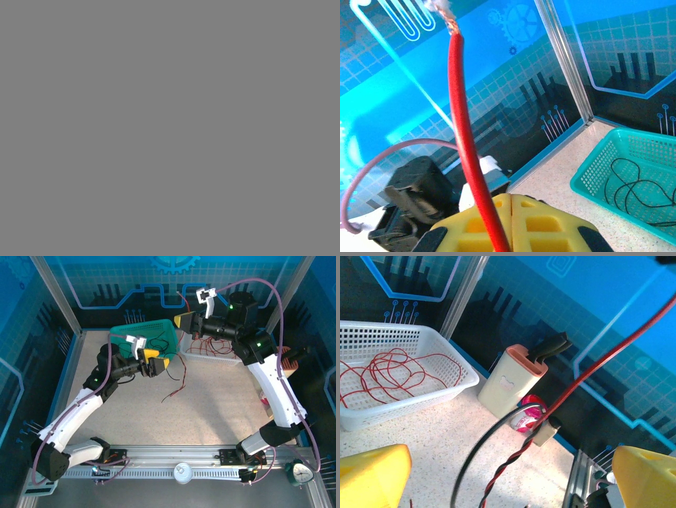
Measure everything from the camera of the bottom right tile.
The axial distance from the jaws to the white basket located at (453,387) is 36.1 centimetres.
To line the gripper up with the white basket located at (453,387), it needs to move 14.0 centimetres to the left.
